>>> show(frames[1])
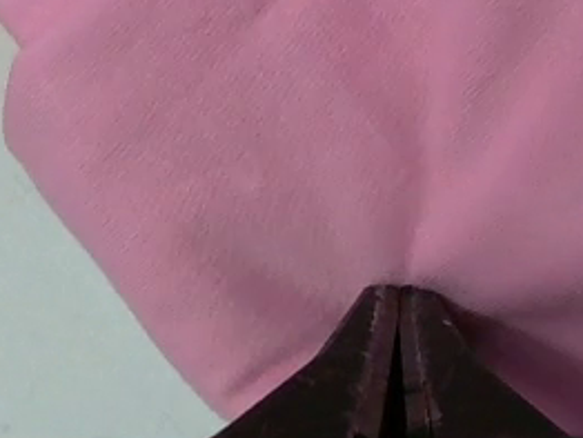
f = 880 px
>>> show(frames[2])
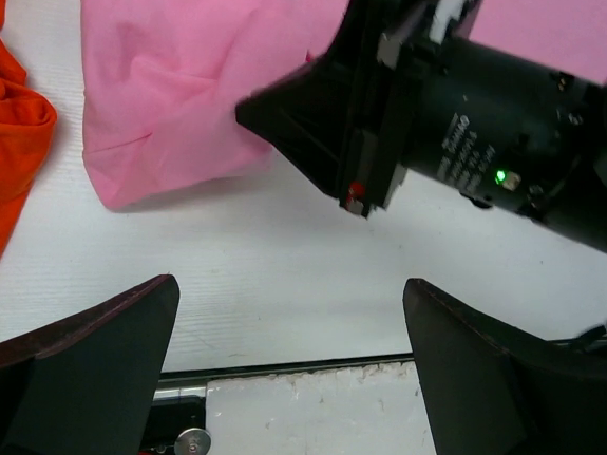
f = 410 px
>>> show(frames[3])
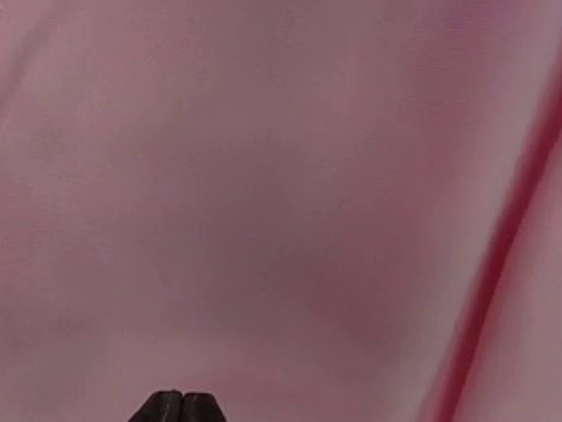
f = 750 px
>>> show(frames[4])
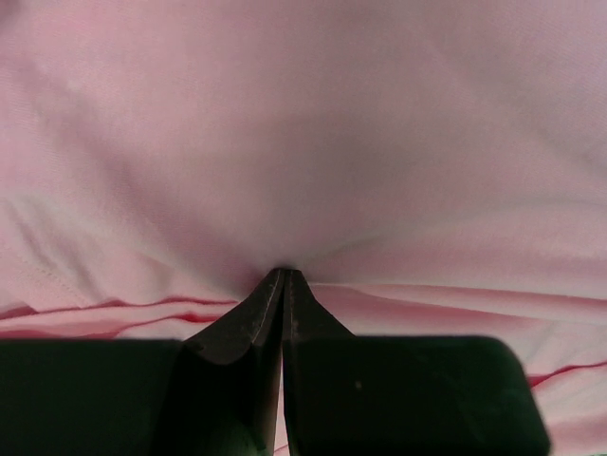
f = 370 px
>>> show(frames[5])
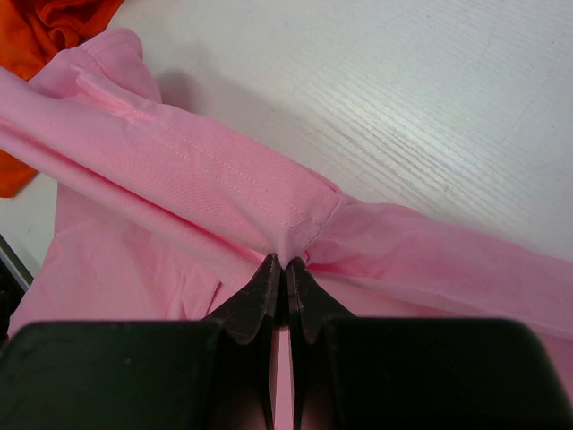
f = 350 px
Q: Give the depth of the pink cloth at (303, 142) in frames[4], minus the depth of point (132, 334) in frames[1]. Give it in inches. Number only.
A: -3.4
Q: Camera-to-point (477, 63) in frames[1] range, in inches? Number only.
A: 5.2
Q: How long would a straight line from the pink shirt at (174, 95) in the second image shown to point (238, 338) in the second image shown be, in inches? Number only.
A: 8.0
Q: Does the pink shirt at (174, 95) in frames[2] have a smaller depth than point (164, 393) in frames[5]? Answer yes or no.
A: no
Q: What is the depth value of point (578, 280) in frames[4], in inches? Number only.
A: 6.0
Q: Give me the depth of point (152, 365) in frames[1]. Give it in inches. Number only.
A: 7.9
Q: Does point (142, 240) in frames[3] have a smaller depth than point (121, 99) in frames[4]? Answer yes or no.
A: no
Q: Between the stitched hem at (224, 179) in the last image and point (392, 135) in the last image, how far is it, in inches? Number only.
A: 5.1
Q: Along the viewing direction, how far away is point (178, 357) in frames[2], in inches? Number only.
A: 13.2
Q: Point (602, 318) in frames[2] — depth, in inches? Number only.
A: 19.6
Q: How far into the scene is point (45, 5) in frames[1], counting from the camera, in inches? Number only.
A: 6.3
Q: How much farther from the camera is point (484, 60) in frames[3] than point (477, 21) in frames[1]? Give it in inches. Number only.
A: 1.0
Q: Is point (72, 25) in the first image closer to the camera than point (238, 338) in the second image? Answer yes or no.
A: yes
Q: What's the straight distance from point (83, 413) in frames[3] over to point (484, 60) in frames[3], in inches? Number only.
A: 4.4
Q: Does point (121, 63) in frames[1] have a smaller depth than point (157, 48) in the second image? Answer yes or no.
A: yes
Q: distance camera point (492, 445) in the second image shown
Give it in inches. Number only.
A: 3.2
